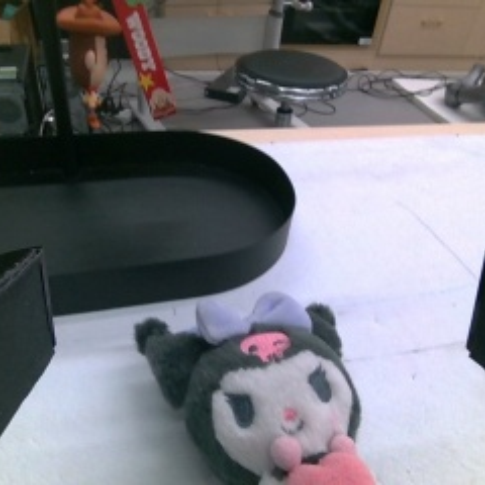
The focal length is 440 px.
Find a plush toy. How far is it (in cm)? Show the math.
Location: (253, 376)
Edges: (184, 411), (351, 381)
Span in the image = √((351 - 184)² + (411 - 381)²) = 170 px
Physical span ≈ 6.0 cm
Depth = focal length × physical span / span in the image = 440 × 6.0 / 170 = 15.5 cm
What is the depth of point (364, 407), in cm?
20.3
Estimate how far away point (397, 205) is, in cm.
34.1
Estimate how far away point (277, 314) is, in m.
0.183
